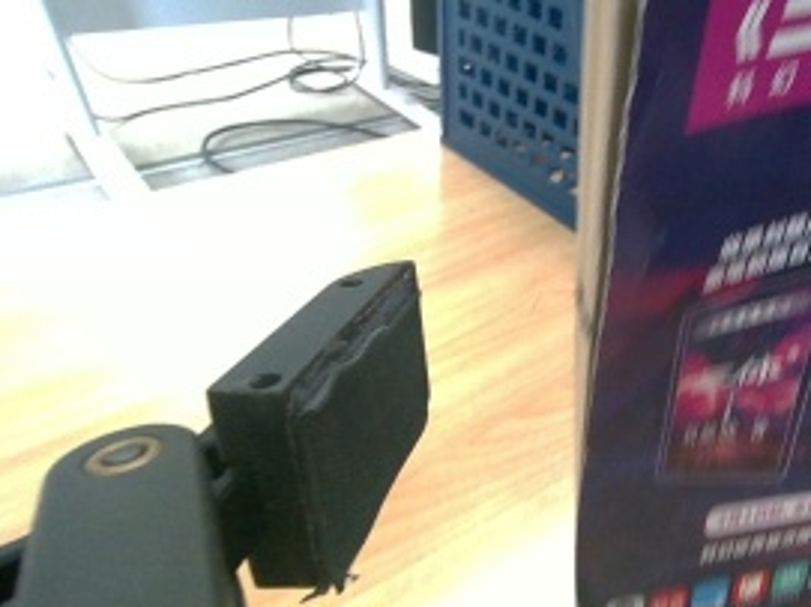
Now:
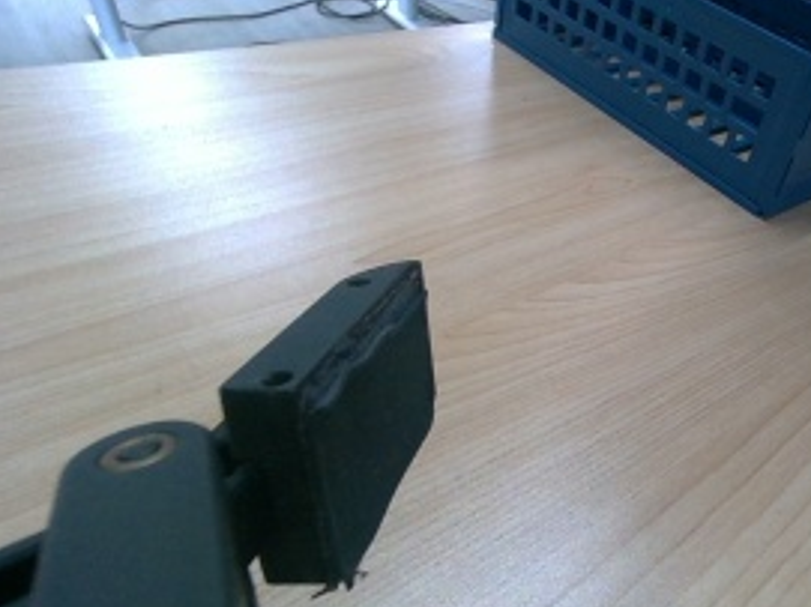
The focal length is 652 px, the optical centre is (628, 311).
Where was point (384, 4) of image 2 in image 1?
[355, 75]
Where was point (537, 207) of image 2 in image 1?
[481, 334]
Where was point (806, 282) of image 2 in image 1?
hidden
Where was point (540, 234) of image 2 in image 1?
[484, 365]
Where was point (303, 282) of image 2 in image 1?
hidden
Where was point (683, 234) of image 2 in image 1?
hidden
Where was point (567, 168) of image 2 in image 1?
[512, 286]
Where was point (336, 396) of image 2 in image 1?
on the gripper
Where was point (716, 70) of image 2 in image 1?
hidden
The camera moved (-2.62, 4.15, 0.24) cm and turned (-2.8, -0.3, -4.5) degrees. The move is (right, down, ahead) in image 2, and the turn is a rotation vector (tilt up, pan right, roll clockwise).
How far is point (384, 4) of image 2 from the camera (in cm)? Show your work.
In image 1: (355, 75)
Lens distortion: small
With the camera's turn undone = (355, 75) rotated by (2.8, 0.3, 4.5) degrees = (375, 18)
Shift in y = 18 - 4 = 14 px
Pixels from centre = 18 - 311 = -293 px
Depth = (focal length * move down - pixels from centre * move ahead) / shift = (652 * 4.15 - (-293) * 0.24) / 14 = (2705.8 - (-70.32)) / 14 = 2776.12 / 14 = 198.3 cm
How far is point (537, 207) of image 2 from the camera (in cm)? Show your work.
In image 1: (481, 334)
Lens distortion: small
With the camera's turn undone = (481, 334) rotated by (2.8, 0.3, 4.5) degrees = (484, 291)
Shift in y = 291 - 207 = 84 px
Pixels from centre = 291 - 311 = -20 px
Depth = (focal length * move down - pixels from centre * move ahead) / shift = (652 * 4.15 - (-20) * 0.24) / 84 = (2705.8 - (-4.8)) / 84 = 2710.6 / 84 = 32.3 cm
